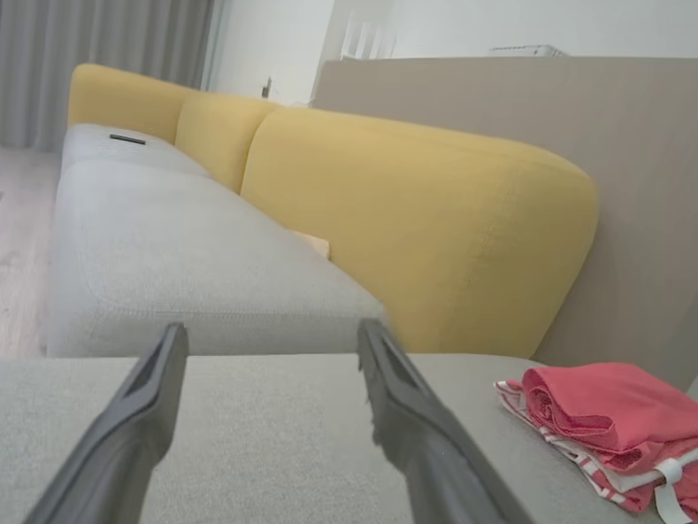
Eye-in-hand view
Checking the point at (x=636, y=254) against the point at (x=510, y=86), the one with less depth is the point at (x=636, y=254).
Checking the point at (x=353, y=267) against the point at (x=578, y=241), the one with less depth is the point at (x=578, y=241).
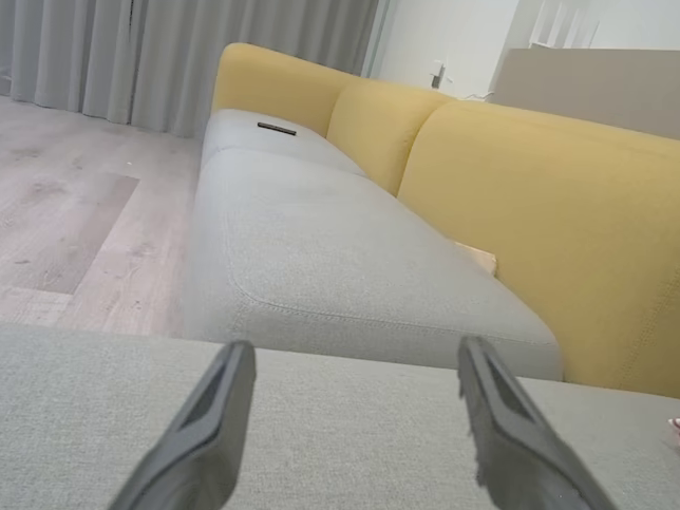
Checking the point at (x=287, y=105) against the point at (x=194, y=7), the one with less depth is the point at (x=287, y=105).
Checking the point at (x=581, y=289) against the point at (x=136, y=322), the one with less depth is the point at (x=581, y=289).
